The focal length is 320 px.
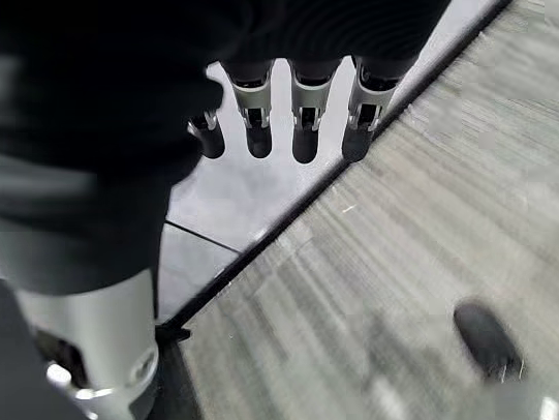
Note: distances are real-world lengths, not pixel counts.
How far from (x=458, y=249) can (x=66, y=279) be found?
0.663 metres

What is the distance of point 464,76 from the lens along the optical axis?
29.76 inches

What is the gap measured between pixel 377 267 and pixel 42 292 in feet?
2.138

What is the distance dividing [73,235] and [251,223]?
28.39 inches

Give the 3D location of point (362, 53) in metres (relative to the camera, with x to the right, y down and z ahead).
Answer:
(0.021, -0.040, 0.087)

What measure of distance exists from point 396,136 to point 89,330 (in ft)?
2.606

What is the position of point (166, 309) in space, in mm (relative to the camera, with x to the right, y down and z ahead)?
(-300, 267, 854)

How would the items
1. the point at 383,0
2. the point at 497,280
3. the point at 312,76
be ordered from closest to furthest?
1. the point at 383,0
2. the point at 312,76
3. the point at 497,280

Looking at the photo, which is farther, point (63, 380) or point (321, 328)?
point (321, 328)

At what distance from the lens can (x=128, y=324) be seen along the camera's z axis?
73 mm

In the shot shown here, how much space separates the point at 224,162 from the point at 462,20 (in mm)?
572

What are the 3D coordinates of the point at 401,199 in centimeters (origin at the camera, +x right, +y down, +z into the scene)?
(26.1, -2.2, 69.7)

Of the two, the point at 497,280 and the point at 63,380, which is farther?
the point at 497,280

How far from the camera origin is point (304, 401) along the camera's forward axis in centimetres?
61.4

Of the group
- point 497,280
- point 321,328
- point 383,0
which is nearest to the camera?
point 383,0

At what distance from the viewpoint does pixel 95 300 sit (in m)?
0.066

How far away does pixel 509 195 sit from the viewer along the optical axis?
612 mm

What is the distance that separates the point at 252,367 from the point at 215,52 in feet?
2.417

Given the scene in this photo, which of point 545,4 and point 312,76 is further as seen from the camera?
point 545,4

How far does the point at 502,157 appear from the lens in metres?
0.648

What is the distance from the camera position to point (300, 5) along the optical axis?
0.068 metres

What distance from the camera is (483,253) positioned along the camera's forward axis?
23.02 inches

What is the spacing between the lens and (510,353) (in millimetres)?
496
